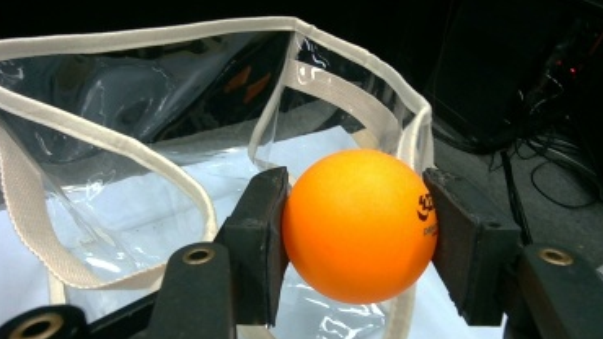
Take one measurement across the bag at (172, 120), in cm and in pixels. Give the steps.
Real size ≈ 24.4 cm
Edge pixels: (5, 196), (346, 42)
Size in pixels = √((346 − 5)² + (196 − 42)²) = 374 px
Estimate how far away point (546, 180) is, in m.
1.495
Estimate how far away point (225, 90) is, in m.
0.308
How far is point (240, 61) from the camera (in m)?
0.298
